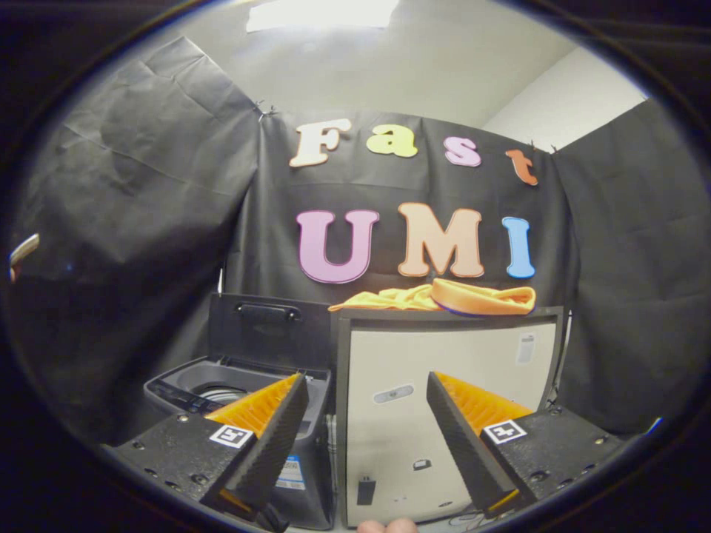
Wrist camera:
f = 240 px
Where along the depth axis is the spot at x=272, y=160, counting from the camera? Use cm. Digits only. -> 88.3
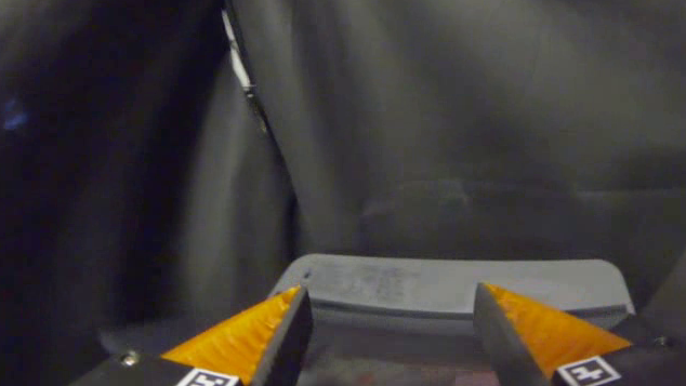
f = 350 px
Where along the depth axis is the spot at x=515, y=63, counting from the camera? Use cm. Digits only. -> 24.7
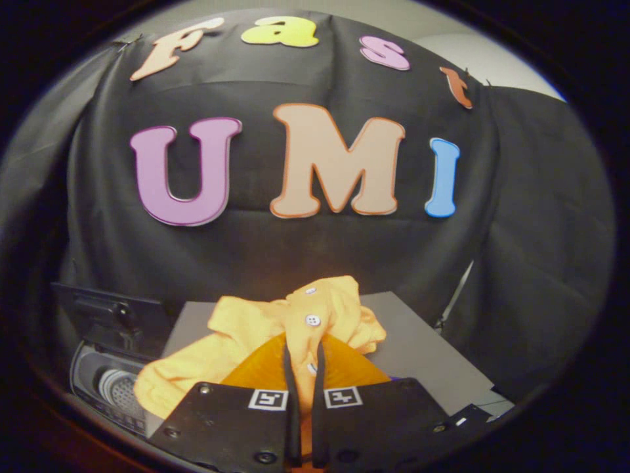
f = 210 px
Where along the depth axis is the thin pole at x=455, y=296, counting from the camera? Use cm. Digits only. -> 87.3
